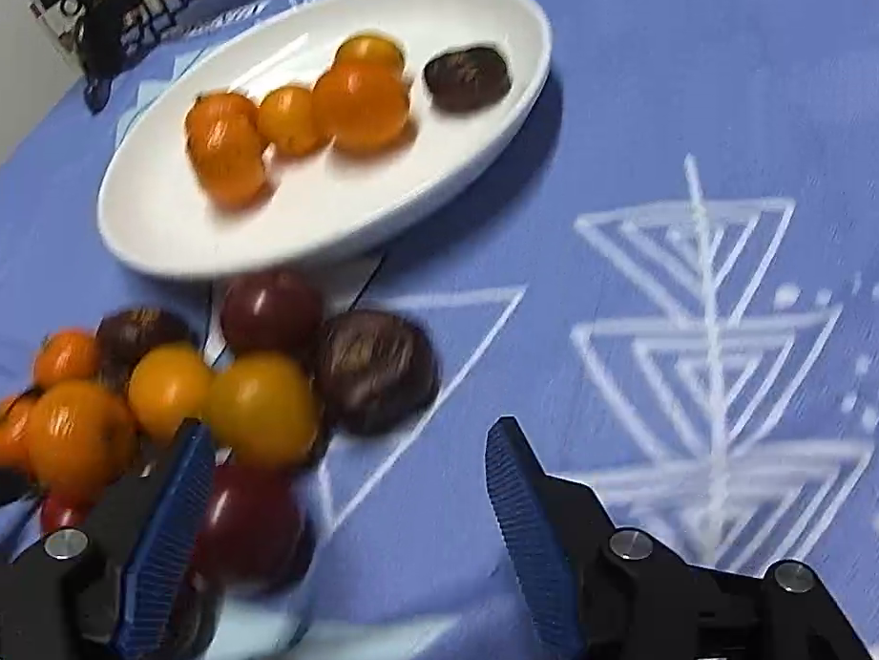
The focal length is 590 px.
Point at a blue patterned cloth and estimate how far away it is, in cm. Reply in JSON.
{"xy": [780, 274], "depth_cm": 15.7}
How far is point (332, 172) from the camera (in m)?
0.286
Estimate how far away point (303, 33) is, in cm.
38.2
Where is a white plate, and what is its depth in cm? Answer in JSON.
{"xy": [329, 205], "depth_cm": 26.8}
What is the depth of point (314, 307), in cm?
20.3
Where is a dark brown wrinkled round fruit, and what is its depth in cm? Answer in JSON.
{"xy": [377, 365], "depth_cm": 17.9}
